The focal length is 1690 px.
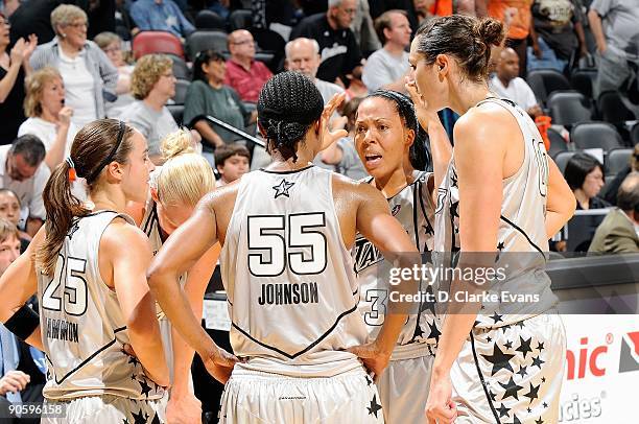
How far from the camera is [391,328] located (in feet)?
17.5

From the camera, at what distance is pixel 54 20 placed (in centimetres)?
1459

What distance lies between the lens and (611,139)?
57.3 feet

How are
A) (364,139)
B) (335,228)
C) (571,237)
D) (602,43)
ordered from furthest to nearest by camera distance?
(602,43)
(571,237)
(364,139)
(335,228)

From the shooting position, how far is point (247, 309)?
16.8 feet

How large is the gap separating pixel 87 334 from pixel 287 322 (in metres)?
0.76

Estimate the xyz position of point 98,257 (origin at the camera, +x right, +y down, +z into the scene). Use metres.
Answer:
(-0.70, 0.14, 5.38)

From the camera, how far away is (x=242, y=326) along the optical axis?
5.16 m

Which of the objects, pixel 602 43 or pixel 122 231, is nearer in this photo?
pixel 122 231

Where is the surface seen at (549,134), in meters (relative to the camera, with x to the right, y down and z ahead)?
(2.29, -0.77, 16.82)

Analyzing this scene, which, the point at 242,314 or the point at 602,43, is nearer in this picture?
the point at 242,314

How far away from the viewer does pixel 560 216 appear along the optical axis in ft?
20.0

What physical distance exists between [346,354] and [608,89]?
14355 millimetres

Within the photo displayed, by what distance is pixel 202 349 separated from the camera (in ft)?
17.4

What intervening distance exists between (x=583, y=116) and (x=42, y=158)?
26.1 feet

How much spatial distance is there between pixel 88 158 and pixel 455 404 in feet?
4.95

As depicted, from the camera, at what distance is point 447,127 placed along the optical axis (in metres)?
13.1

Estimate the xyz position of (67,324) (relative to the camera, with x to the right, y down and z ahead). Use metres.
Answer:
(-0.82, 0.37, 5.51)

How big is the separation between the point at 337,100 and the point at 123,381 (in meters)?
1.22

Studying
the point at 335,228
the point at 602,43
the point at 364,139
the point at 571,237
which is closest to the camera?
the point at 335,228

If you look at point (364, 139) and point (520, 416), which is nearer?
point (520, 416)

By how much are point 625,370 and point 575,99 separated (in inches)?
421

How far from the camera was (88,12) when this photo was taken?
16.9 meters
